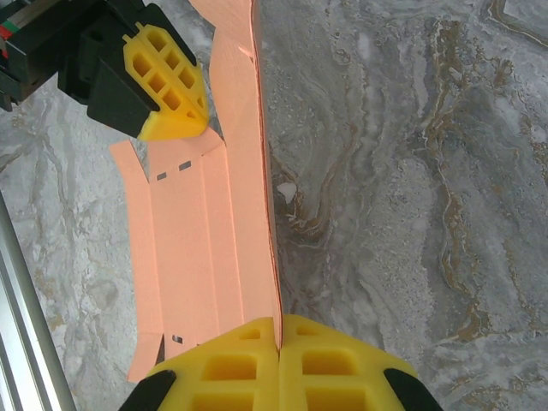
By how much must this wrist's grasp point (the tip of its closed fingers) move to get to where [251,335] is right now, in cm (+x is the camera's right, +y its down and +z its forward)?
(-0.7, -0.4, -1.3)

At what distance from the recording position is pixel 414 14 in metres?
0.356

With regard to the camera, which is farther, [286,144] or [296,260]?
[286,144]

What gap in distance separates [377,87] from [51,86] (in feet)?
1.348

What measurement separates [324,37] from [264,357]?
1.242 feet

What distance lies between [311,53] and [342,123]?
0.094 m

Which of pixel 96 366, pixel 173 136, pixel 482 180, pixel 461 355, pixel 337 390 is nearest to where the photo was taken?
pixel 337 390

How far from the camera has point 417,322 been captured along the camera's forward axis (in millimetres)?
285

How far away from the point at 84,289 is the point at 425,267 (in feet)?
1.127

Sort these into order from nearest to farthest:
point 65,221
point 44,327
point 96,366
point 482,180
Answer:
point 482,180
point 96,366
point 44,327
point 65,221

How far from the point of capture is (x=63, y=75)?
18.7cm

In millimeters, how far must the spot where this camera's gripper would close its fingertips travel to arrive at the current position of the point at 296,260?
226

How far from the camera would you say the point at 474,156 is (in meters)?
0.309

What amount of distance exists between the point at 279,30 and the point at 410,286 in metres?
0.311

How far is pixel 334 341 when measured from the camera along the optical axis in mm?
75

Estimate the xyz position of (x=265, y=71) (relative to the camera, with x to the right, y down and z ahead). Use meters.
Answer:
(-0.010, -0.151, 0.375)

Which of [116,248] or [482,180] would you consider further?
[116,248]

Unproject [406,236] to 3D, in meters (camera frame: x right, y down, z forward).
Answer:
(0.119, 0.028, 0.303)

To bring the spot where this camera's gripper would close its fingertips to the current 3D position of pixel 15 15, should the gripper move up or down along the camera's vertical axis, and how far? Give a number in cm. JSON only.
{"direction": "up", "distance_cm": 11.7}

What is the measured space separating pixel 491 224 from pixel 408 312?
0.106m

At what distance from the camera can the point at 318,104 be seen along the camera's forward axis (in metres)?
0.352

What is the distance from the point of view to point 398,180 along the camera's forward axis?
31.7cm

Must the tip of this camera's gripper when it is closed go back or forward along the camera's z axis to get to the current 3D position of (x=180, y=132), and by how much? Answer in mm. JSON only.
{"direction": "forward", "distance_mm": 110}

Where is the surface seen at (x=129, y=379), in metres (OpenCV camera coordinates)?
(-0.140, 0.167, 0.319)

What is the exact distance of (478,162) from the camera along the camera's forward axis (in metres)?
0.307

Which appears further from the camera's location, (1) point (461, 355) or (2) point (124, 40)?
(1) point (461, 355)

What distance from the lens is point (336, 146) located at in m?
0.338
